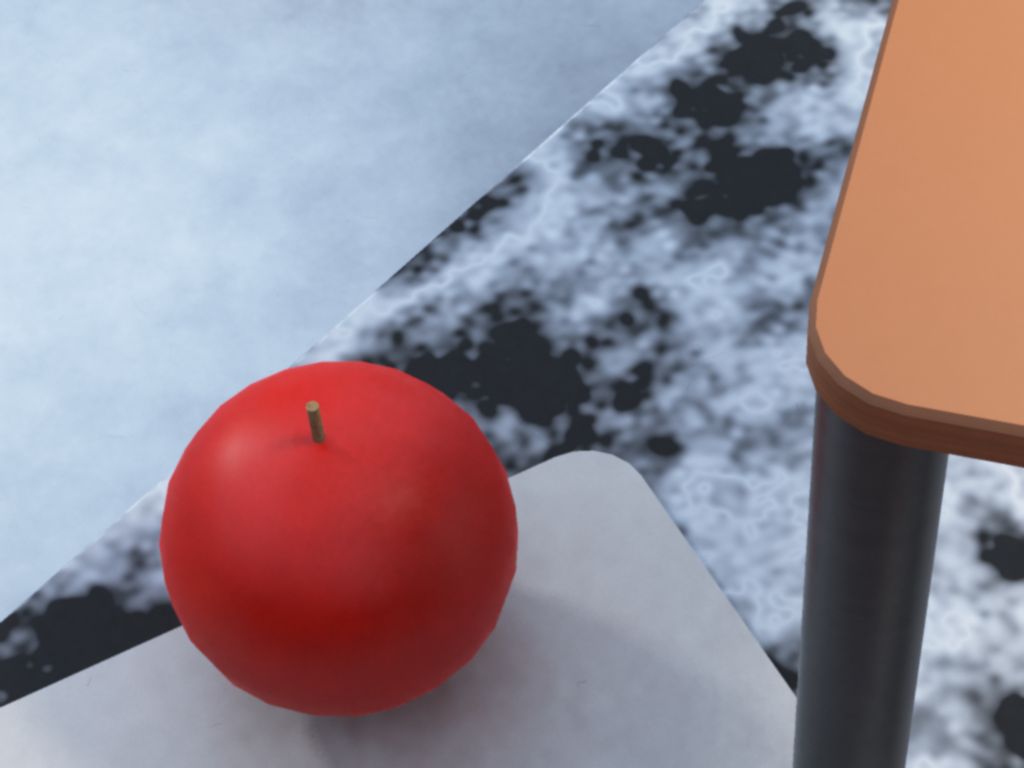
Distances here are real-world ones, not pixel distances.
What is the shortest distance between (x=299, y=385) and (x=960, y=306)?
199mm

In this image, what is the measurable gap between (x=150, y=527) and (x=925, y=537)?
9.50 inches

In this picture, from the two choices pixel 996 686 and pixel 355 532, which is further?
pixel 996 686

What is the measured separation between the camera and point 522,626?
501 mm

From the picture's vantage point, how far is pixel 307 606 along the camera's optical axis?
1.453 ft

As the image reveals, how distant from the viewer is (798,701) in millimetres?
378

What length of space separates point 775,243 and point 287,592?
7.14 inches

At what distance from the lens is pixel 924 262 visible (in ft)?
0.971

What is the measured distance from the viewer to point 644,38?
70.50 inches

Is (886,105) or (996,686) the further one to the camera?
(996,686)

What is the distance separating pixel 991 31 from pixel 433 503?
0.550 ft

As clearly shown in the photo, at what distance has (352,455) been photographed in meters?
0.449

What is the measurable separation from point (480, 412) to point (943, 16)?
23.5cm

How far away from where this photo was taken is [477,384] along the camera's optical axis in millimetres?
547

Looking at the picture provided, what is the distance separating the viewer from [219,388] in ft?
5.246

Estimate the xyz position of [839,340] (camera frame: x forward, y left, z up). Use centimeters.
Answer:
(28.9, -4.1, 0.5)

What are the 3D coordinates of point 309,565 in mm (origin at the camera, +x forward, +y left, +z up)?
(442, 39, -35)

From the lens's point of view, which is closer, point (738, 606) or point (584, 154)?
point (738, 606)

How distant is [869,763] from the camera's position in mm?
377

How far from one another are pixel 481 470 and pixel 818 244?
14.3cm

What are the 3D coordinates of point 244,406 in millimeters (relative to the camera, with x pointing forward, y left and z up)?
(464, 53, -4)

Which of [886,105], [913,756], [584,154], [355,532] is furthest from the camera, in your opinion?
[584,154]

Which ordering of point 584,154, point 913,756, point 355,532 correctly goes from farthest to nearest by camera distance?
point 584,154 → point 913,756 → point 355,532
